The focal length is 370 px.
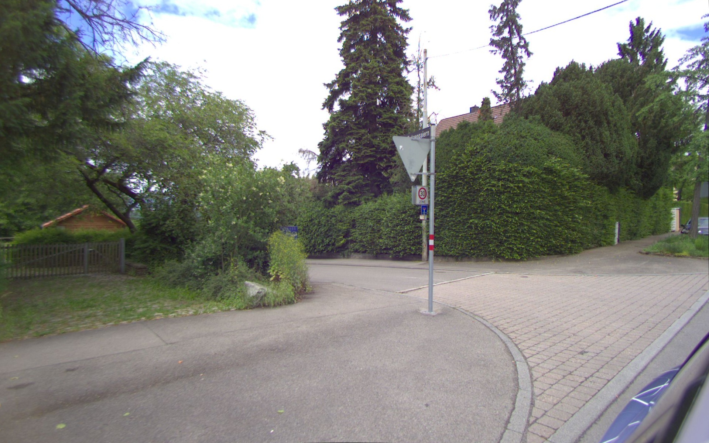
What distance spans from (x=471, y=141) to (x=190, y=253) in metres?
11.9

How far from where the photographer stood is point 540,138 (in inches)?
581

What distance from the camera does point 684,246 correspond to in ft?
44.6

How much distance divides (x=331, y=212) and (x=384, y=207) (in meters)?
4.28

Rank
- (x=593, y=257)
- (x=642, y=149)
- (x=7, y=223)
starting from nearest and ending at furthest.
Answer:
(x=593, y=257) < (x=642, y=149) < (x=7, y=223)

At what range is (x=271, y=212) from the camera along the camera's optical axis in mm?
8077

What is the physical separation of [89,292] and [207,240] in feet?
10.1

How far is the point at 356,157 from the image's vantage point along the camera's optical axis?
2164cm

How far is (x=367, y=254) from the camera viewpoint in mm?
20253

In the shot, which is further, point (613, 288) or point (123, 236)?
point (123, 236)

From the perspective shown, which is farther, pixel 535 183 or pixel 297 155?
pixel 297 155

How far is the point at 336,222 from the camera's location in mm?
21612

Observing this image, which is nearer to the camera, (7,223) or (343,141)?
(343,141)

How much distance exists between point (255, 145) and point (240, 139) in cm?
135

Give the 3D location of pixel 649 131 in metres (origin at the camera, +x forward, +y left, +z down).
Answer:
(19.67, -16.10, -4.43)

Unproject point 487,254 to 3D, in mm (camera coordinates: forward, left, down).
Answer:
(15156, -5699, 1490)

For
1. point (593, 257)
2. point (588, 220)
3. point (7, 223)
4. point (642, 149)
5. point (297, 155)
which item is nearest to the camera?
point (593, 257)

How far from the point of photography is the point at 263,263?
28.2 feet

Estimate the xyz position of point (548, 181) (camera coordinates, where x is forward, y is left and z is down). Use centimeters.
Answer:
(1435, -777, -135)

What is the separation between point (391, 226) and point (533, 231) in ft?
20.7

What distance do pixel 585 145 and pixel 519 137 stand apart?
3131 mm

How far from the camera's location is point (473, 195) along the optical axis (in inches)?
596

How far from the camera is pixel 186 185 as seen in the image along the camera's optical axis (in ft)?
32.3
